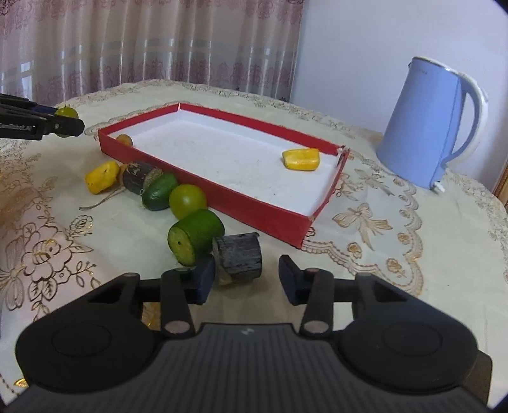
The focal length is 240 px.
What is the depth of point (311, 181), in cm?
29.5
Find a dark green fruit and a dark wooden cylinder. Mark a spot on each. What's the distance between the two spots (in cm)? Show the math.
Dark green fruit: pixel (159, 191), depth ≈ 21.3 cm
Dark wooden cylinder: pixel (238, 255), depth ≈ 13.6 cm
Difference across the image ≈ 8.7 cm
Depth difference = 21.3 - 13.6 = 7.7 cm
Distance = sqrt(difference across the image^2 + depth difference^2) = sqrt(8.7^2 + 7.7^2) = 11.6 cm
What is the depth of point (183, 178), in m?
0.225
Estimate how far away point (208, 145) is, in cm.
34.9
